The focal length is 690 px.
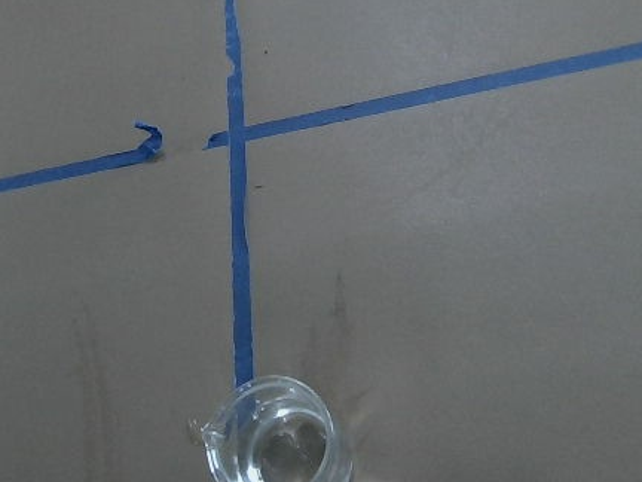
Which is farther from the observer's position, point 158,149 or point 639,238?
point 158,149

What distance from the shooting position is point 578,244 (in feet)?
1.093

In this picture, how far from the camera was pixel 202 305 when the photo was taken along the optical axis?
0.360 meters

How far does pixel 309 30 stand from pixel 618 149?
7.62 inches

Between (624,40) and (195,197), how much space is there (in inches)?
9.86

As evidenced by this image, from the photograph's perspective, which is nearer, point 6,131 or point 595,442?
point 595,442

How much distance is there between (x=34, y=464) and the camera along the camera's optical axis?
341 mm

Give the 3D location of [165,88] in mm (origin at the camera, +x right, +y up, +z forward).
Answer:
(-98, 96, 431)

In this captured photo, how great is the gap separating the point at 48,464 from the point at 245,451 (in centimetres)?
11.4

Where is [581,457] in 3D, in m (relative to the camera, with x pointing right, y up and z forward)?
(0.110, -0.091, 0.294)

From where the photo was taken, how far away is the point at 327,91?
1.323 feet

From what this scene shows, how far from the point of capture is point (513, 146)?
1.190 feet

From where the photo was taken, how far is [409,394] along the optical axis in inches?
12.56

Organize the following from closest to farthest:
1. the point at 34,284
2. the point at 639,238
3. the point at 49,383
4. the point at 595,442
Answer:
the point at 595,442 < the point at 639,238 < the point at 49,383 < the point at 34,284

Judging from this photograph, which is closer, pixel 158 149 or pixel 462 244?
pixel 462 244

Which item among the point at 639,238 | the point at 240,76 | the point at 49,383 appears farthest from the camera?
the point at 240,76

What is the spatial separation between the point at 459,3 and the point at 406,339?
0.209m

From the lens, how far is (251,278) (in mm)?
361

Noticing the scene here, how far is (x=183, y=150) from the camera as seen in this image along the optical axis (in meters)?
0.407

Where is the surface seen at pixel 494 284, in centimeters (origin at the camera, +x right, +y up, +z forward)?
(8.3, -2.1, 33.3)

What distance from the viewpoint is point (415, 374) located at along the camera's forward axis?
32.2 cm

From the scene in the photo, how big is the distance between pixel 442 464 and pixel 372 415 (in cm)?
3.7

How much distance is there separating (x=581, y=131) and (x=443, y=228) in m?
0.088
